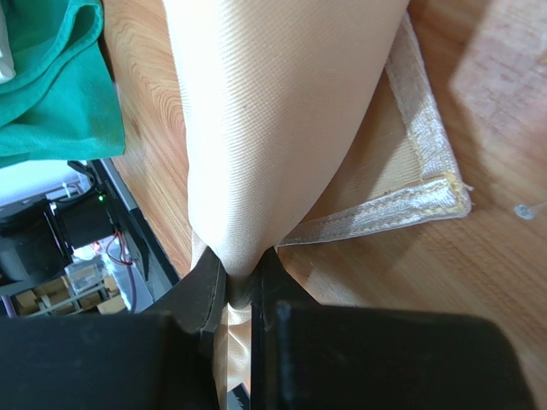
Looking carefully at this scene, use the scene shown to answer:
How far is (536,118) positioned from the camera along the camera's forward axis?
65 millimetres

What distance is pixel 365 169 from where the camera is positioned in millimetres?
99

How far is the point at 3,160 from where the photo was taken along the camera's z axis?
0.278 metres

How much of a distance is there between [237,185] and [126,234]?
0.362m

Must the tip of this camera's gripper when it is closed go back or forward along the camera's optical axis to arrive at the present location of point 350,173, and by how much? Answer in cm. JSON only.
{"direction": "back", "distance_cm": 4.5}

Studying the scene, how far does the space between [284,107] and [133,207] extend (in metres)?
0.352

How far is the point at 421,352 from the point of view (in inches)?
1.29

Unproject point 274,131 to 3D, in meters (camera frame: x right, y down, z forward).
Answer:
(0.000, -0.016, 0.082)

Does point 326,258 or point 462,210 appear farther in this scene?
point 326,258

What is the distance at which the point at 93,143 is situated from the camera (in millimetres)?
282

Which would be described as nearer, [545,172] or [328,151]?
[545,172]

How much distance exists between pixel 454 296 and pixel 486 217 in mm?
24

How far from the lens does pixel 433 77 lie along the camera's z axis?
0.076 m

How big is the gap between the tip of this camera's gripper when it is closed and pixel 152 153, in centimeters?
13.8

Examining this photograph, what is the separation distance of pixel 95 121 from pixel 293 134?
23.9 cm

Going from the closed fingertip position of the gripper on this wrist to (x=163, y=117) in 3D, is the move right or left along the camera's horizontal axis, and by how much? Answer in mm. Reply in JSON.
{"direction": "left", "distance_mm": 50}

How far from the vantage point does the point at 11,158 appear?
278 mm

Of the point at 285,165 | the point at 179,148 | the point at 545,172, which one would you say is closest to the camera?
the point at 545,172

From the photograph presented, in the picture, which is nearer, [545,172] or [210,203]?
[545,172]

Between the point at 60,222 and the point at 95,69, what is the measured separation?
0.712 ft

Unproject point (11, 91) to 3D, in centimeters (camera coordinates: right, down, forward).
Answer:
(-19.6, -8.5, 25.5)

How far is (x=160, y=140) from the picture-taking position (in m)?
0.229

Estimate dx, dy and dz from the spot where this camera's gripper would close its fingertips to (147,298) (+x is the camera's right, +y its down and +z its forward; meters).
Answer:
(-0.163, 0.115, 0.351)

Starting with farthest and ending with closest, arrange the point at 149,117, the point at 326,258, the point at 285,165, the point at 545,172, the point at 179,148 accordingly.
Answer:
the point at 149,117 → the point at 179,148 → the point at 326,258 → the point at 285,165 → the point at 545,172

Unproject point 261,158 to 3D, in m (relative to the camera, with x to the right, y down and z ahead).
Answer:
(-0.003, -0.011, 0.087)

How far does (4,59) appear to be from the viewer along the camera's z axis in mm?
240

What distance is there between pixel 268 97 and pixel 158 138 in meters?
0.171
